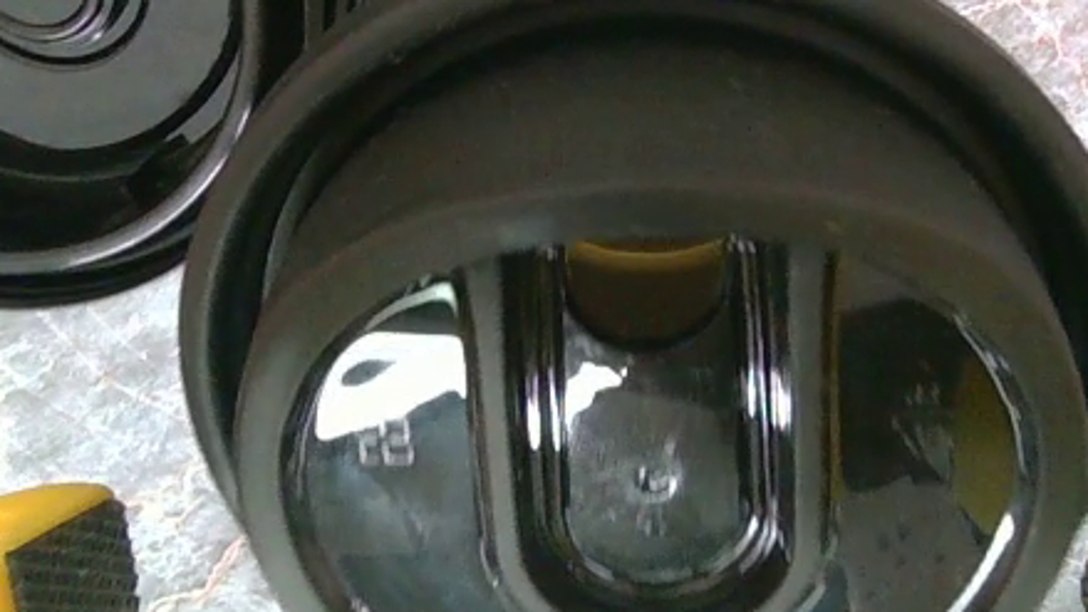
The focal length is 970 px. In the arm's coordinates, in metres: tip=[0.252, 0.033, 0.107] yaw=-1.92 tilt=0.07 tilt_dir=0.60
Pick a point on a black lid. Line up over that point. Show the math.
Black lid: at (658, 350)
Going straight down, the gripper lands at: (608, 529)
Offset right in the picture ≈ 0.004 m
Offset up in the picture ≈ 0.023 m
Picture right, in the arm's axes = (cos(yaw), sin(yaw)) = (cos(-1.92), sin(-1.92)) = (-0.342, -0.940)
Picture up, in the arm's axes = (-sin(yaw), cos(yaw)) = (0.940, -0.342)
Move = offset right × picture right + offset up × picture up = 0.004 × (-0.342, -0.940) + 0.023 × (0.940, -0.342) = (0.020, -0.012) m
Target = tip + move = (0.252, 0.033) + (0.020, -0.012) = (0.272, 0.021) m
Length of the move = √(0.020² + (-0.012)²) = 0.023 m
Lined up to begin with (within 0.02 m)? 0.023 ≥ 0.02, so no
